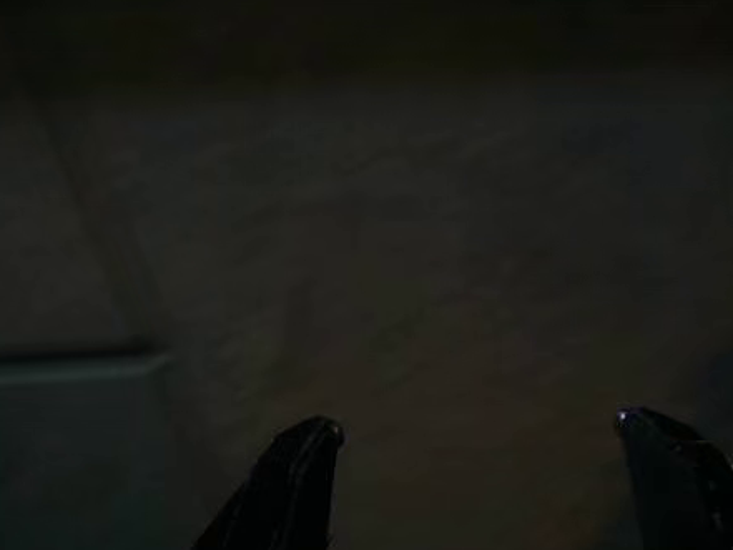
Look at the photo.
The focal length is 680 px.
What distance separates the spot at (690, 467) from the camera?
85 mm
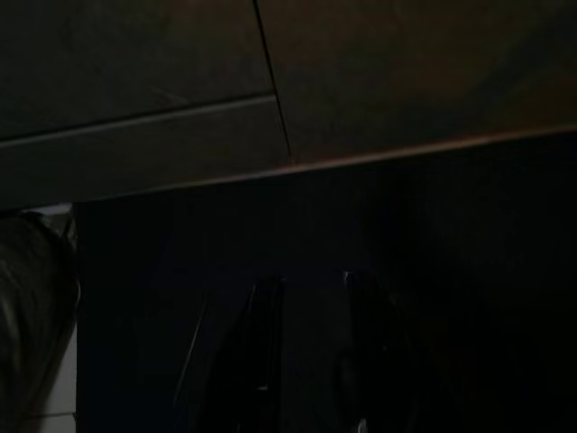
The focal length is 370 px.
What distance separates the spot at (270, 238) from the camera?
716 mm
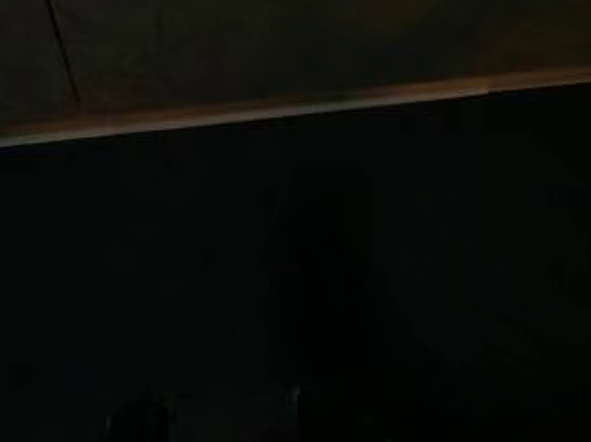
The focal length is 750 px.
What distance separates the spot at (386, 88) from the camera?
663 mm
